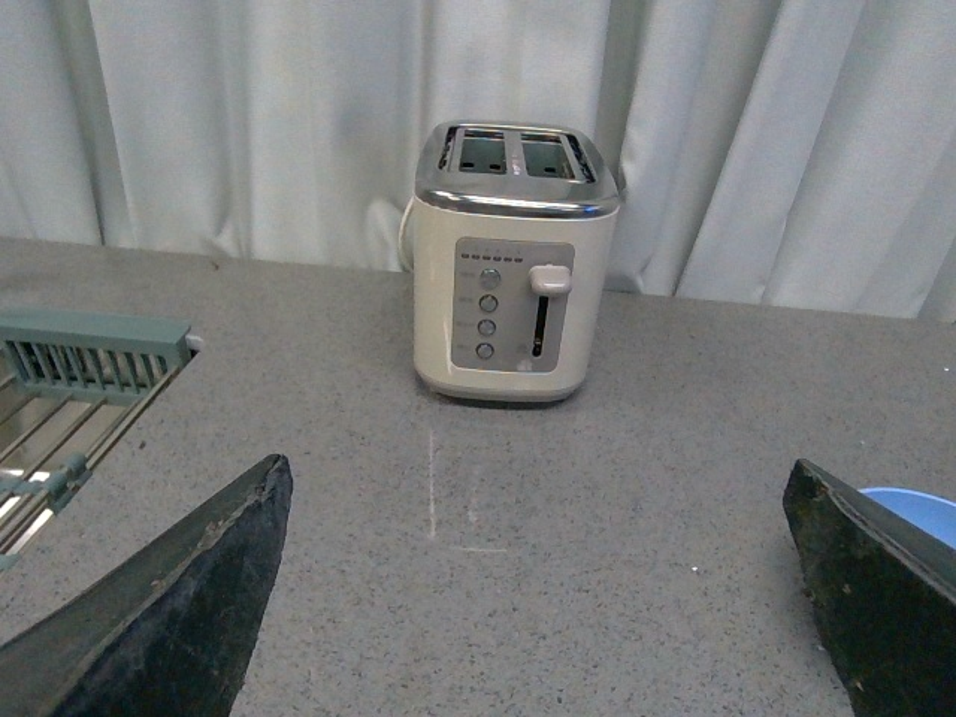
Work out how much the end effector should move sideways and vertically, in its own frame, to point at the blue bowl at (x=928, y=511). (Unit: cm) To line the gripper up with the blue bowl at (x=928, y=511) in its own frame, it should move 27 centimeters to the right and 20 centimeters down.
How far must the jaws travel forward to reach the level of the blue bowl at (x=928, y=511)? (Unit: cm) Close to 20 centimeters.
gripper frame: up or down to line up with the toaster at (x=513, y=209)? For pointing at the toaster at (x=513, y=209), the required vertical shift in the tool frame is down.
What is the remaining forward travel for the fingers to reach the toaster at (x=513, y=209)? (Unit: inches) Looks like 13 inches.
